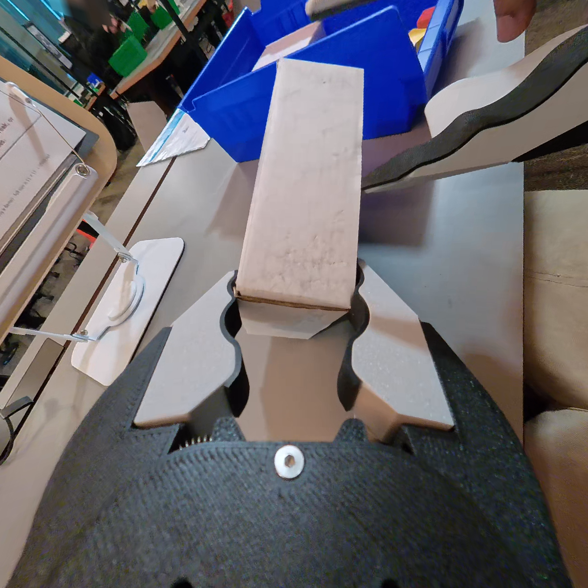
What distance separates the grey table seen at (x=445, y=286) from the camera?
17.6 cm.
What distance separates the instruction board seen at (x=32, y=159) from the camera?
23.9 cm.
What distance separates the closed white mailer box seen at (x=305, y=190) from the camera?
12.1 cm.
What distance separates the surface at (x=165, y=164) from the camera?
56.5 cm.
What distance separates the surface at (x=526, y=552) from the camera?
4.2 cm.
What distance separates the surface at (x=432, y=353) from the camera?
8.0 cm.
